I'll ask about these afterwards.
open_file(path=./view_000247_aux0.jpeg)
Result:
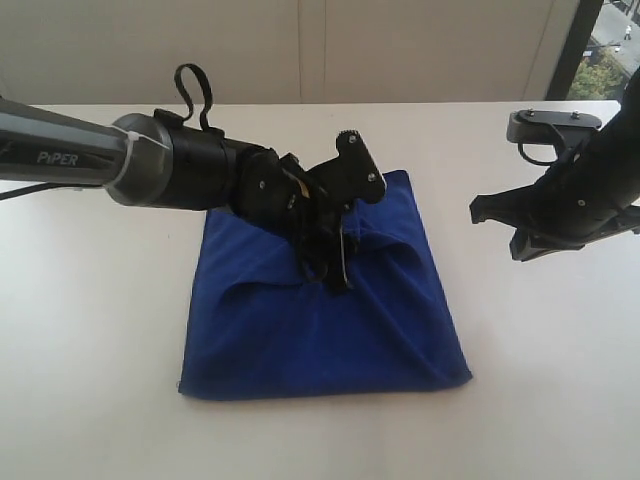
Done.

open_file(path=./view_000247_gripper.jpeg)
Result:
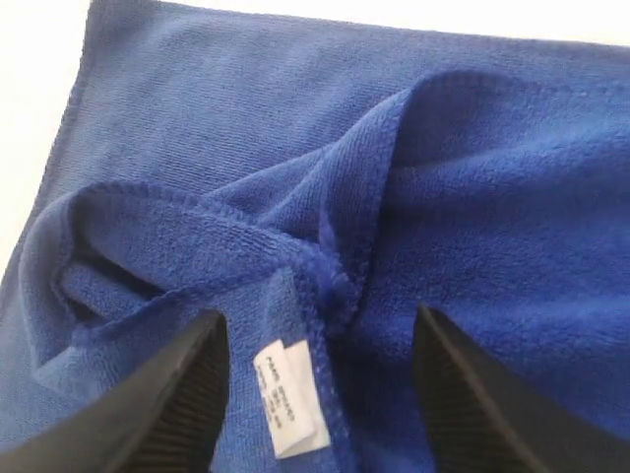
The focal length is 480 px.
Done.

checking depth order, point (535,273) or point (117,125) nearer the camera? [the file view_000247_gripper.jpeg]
That's point (535,273).
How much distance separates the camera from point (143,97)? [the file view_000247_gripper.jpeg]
Its depth is about 0.205 metres.
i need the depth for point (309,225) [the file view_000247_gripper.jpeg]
Roughly 0.152 metres from the viewpoint.
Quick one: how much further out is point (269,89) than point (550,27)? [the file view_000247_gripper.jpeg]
It's 0.026 metres deeper.
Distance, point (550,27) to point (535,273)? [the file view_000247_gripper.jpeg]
I get 0.081 metres.
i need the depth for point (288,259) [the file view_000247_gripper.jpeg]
Maybe 0.147 metres.
